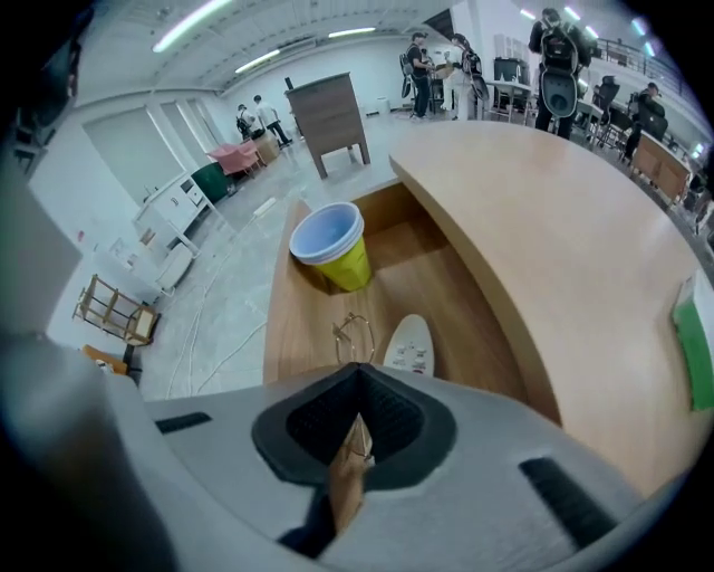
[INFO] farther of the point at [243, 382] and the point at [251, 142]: The point at [251, 142].
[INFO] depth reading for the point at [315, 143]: 4 feet.
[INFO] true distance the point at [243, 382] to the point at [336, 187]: 4 feet.
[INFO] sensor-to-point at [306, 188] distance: 4 feet.
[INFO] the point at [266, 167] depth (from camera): 9 feet.
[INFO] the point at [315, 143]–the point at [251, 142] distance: 9 feet.
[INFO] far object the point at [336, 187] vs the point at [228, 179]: The point at [228, 179].
